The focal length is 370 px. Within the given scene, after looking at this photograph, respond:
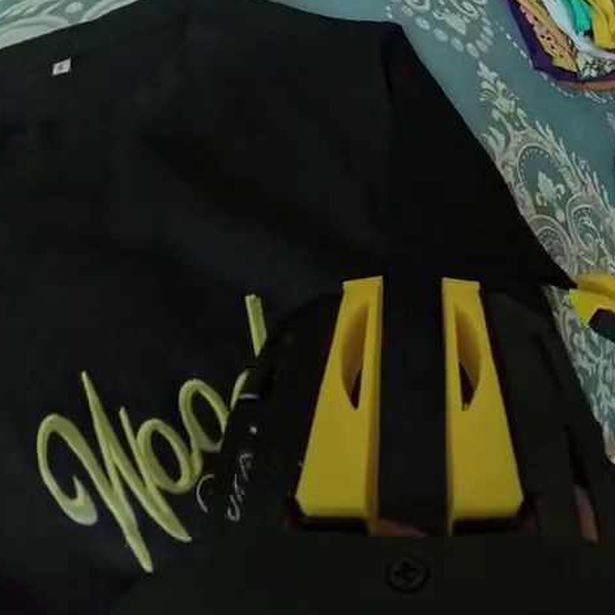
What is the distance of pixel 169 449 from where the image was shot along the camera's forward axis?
219 mm

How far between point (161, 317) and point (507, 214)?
0.327 metres

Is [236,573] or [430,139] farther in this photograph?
[430,139]

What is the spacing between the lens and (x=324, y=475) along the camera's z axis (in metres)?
0.069

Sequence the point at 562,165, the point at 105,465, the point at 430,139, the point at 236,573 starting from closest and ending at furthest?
1. the point at 236,573
2. the point at 105,465
3. the point at 430,139
4. the point at 562,165

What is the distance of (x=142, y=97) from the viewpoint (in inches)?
9.60

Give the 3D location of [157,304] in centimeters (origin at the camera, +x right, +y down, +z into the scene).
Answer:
(-9.8, -0.1, 23.3)

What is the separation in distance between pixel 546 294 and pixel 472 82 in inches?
10.68

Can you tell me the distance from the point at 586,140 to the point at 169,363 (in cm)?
64.7

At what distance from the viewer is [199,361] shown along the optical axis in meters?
0.235

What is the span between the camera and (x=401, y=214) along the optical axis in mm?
295

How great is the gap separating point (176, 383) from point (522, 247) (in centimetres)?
33.8

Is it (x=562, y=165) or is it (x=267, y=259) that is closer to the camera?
(x=267, y=259)

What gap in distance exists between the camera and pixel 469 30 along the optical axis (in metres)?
0.377

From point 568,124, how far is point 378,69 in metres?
0.357

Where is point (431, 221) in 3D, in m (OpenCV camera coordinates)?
(0.106, -0.076, 0.301)

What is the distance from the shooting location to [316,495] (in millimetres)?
66

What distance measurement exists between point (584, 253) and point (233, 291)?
17.17 inches

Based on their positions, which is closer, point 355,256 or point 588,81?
point 355,256

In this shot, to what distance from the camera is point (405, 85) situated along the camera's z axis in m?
0.312

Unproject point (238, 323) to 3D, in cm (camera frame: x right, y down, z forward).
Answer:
(-4.6, 1.0, 24.6)

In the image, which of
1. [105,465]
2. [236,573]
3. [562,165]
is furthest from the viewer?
[562,165]

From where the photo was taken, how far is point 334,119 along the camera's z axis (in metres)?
0.289
